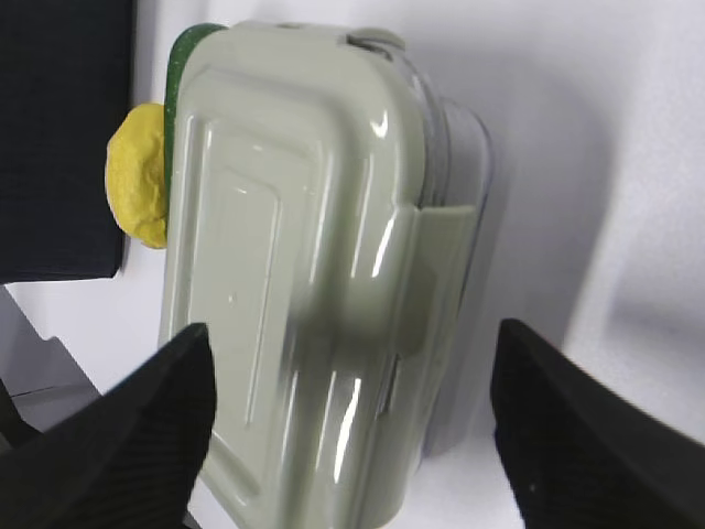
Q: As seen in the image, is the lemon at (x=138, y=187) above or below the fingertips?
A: Above
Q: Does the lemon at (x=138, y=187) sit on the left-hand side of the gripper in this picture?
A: Yes
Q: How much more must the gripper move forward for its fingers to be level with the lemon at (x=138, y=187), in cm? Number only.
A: 13.1
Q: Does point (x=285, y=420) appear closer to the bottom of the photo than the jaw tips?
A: Yes
